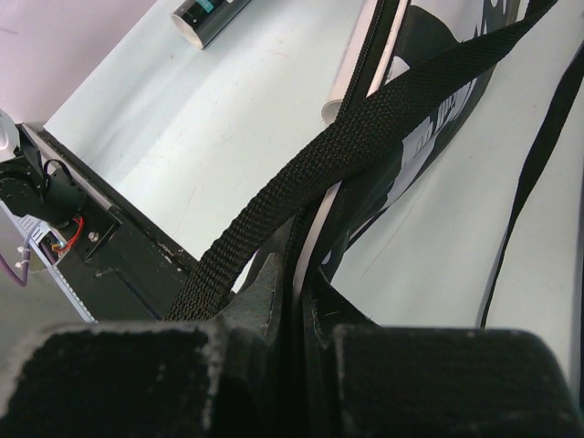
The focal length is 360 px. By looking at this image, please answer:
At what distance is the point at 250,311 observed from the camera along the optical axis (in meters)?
0.087

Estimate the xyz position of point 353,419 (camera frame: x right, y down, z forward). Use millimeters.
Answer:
(5, 17, 30)

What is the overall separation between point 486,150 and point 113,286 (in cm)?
48.0

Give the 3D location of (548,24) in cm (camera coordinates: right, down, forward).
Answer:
(29.1, -22.7, 40.6)

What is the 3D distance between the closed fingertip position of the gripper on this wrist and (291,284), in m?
0.041

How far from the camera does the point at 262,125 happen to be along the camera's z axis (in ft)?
1.623

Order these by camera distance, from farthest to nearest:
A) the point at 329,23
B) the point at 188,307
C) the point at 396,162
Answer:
the point at 329,23
the point at 396,162
the point at 188,307

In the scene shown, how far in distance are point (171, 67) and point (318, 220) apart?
60.3cm

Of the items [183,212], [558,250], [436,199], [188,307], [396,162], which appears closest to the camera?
[188,307]

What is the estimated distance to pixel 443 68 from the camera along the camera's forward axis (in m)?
0.140

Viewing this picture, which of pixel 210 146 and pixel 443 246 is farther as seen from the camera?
pixel 210 146

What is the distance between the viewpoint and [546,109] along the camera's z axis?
0.370m

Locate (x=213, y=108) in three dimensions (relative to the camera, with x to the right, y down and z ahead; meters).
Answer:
(-0.125, -0.173, 0.541)

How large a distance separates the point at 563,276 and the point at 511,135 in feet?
0.503

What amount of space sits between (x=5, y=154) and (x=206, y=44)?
0.342 meters

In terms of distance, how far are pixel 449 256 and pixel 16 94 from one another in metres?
0.819

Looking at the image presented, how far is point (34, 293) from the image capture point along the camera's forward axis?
1.691ft

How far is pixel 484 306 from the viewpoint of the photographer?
1.053 ft

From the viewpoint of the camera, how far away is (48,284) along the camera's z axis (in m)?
0.511

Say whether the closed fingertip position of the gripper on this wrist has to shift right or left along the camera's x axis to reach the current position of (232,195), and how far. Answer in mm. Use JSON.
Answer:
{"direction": "left", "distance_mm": 82}

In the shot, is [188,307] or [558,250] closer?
[188,307]

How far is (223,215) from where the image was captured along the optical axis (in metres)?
0.460

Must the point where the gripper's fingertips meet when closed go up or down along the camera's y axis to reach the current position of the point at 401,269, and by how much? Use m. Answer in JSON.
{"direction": "down", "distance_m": 0.032}

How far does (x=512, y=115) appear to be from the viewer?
1.248 feet

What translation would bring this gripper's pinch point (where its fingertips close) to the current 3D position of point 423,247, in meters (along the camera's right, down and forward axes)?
(0.130, 0.010, 0.210)

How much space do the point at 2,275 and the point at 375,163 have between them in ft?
2.122

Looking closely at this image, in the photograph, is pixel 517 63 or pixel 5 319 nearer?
pixel 517 63
